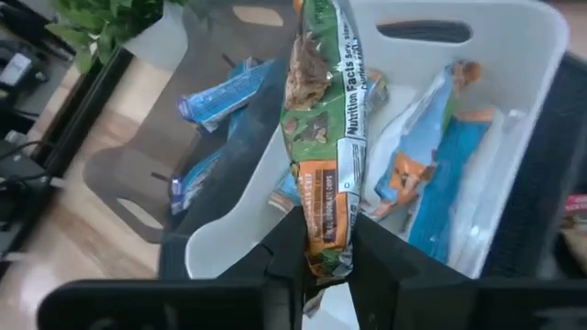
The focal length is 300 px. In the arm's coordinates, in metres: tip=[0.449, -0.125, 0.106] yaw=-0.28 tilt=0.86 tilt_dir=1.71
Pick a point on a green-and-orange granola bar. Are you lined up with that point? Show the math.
Green-and-orange granola bar: at (326, 109)
Spot straight below the gripper: (323, 217)
Gap right in the image: about 0.013 m
Gap up in the image: about 0.024 m
Image right, in the arm's axes = (cos(yaw), sin(yaw)) = (cos(-0.28), sin(-0.28)) = (0.961, -0.276)
Image up, in the arm's axes = (-sin(yaw), cos(yaw)) = (0.276, 0.961)
Move = gap right * image right + gap up * image up = 0.013 * (0.961, -0.276) + 0.024 * (0.276, 0.961) = (0.019, 0.019) m
New position = tip + move = (0.449, -0.125) + (0.019, 0.019) = (0.468, -0.106) m
Distance to move = sqrt(0.019^2 + 0.019^2) = 0.027 m
Lined up (within 0.02 m)? 0.027 >= 0.02, so no
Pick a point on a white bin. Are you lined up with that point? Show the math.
White bin: at (514, 37)
Spot straight below the gripper: (323, 217)
Gap right in the image: about 0.088 m
Gap up in the image: about 0.094 m
Image right, in the arm's axes = (cos(yaw), sin(yaw)) = (cos(-0.28), sin(-0.28)) = (0.961, -0.276)
Image up, in the arm's axes = (-sin(yaw), cos(yaw)) = (0.276, 0.961)
Move = gap right * image right + gap up * image up = 0.088 * (0.961, -0.276) + 0.094 * (0.276, 0.961) = (0.111, 0.066) m
New position = tip + move = (0.449, -0.125) + (0.111, 0.066) = (0.560, -0.059) m
Distance to move = sqrt(0.111^2 + 0.066^2) = 0.129 m
Lined up (within 0.02 m)? 0.129 >= 0.02, so no
